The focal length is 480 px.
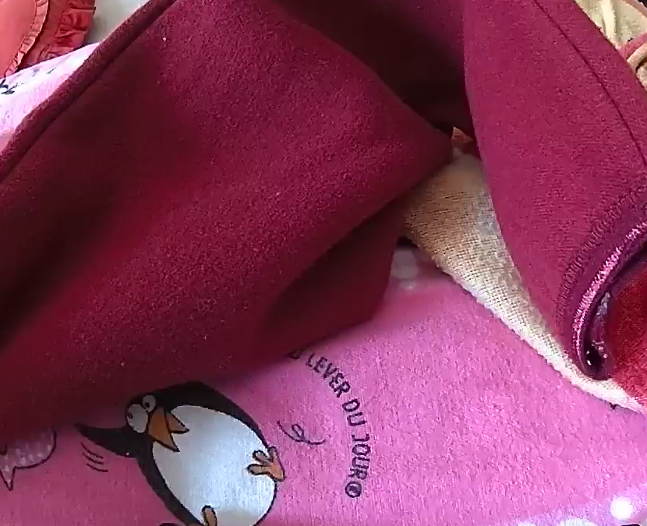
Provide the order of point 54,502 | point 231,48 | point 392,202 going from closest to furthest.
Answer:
point 54,502 < point 231,48 < point 392,202

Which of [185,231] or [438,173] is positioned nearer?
[185,231]

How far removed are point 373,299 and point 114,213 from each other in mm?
76

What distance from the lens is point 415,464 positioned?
0.11 meters

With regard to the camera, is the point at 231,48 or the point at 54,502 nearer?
the point at 54,502

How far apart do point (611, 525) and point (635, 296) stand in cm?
6.2

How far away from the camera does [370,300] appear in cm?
13.8

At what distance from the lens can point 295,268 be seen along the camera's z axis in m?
0.12

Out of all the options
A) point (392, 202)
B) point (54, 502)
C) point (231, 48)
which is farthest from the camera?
point (392, 202)

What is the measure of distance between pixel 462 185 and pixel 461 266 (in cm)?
3.0

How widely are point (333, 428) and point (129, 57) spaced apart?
11.3 centimetres

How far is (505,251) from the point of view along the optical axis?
137mm

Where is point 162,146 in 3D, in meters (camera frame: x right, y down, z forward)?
(-0.041, -0.032, 0.117)

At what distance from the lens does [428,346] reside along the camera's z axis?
0.13 meters

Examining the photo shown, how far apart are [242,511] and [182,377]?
0.119ft

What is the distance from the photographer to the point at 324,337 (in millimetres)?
135

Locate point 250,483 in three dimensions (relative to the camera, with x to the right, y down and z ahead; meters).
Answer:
(-0.019, 0.053, 0.109)

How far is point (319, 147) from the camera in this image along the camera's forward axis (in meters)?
0.12

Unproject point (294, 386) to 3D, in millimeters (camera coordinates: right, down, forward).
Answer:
(-8, 33, 126)

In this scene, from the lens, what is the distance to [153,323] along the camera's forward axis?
0.347 feet

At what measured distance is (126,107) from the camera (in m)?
0.11

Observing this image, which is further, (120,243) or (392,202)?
(392,202)
